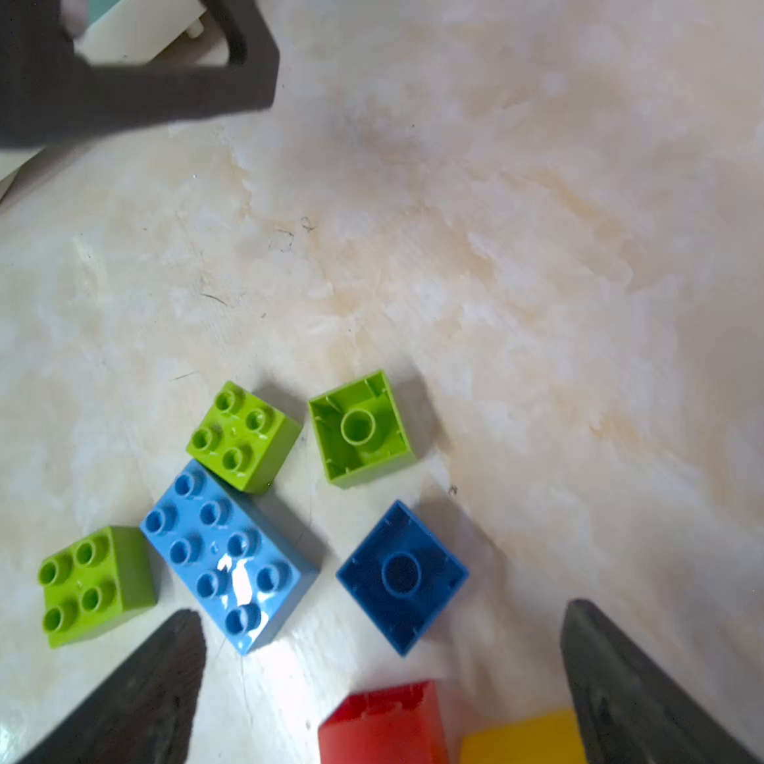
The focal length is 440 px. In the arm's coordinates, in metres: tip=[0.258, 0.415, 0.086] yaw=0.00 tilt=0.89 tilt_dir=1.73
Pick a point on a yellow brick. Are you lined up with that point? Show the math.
Yellow brick: at (524, 749)
Spot straight below the gripper: (416, 617)
Offset right in the image: about 0.030 m
Offset up in the image: about -0.030 m
Image right, in the arm's axes = (cos(yaw), sin(yaw)) = (cos(0.00), sin(0.00)) = (1.000, 0.000)
Image up, in the arm's axes = (-sin(yaw), cos(yaw)) = (0.000, 1.000)
Move = offset right * image right + offset up * image up = 0.030 * (1.000, 0.000) + (-0.030) * (0.000, 1.000) = (0.030, -0.030) m
New position = tip + move = (0.258, 0.415) + (0.030, -0.030) = (0.288, 0.385) m
Distance to move = sqrt(0.030^2 + (-0.030)^2) = 0.042 m
Lined up (within 0.02 m)? 0.042 >= 0.02, so no
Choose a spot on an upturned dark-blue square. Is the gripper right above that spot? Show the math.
Upturned dark-blue square: at (403, 579)
Spot straight below the gripper: (416, 617)
Offset right in the image: about -0.004 m
Offset up in the image: about 0.011 m
Image right, in the arm's axes = (cos(yaw), sin(yaw)) = (cos(0.00), sin(0.00)) = (1.000, 0.000)
Image up, in the arm's axes = (-sin(yaw), cos(yaw)) = (0.000, 1.000)
Move = offset right * image right + offset up * image up = -0.004 * (1.000, 0.000) + 0.011 * (0.000, 1.000) = (-0.004, 0.011) m
New position = tip + move = (0.258, 0.415) + (-0.004, 0.011) = (0.254, 0.426) m
Distance to move = sqrt((-0.004)^2 + 0.011^2) = 0.012 m
Lined up (within 0.02 m)? 0.012 < 0.02, so yes
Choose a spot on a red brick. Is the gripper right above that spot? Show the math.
Red brick: at (382, 734)
Spot straight below the gripper: (416, 617)
Offset right in the image: about -0.009 m
Offset up in the image: about -0.027 m
Image right, in the arm's axes = (cos(yaw), sin(yaw)) = (cos(0.00), sin(0.00)) = (1.000, 0.000)
Image up, in the arm's axes = (-sin(yaw), cos(yaw)) = (0.000, 1.000)
Move = offset right * image right + offset up * image up = -0.009 * (1.000, 0.000) + (-0.027) * (0.000, 1.000) = (-0.009, -0.027) m
New position = tip + move = (0.258, 0.415) + (-0.009, -0.027) = (0.249, 0.388) m
Distance to move = sqrt((-0.009)^2 + (-0.027)^2) = 0.028 m
Lined up (within 0.02 m)? 0.028 >= 0.02, so no
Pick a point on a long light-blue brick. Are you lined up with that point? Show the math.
Long light-blue brick: at (230, 553)
Spot straight below the gripper: (416, 617)
Offset right in the image: about -0.065 m
Offset up in the image: about 0.018 m
Image right, in the arm's axes = (cos(yaw), sin(yaw)) = (cos(0.00), sin(0.00)) = (1.000, 0.000)
Image up, in the arm's axes = (-sin(yaw), cos(yaw)) = (0.000, 1.000)
Move = offset right * image right + offset up * image up = -0.065 * (1.000, 0.000) + 0.018 * (0.000, 1.000) = (-0.065, 0.018) m
New position = tip + move = (0.258, 0.415) + (-0.065, 0.018) = (0.193, 0.433) m
Distance to move = sqrt((-0.065)^2 + 0.018^2) = 0.067 m
Lined up (within 0.02 m)? 0.067 >= 0.02, so no
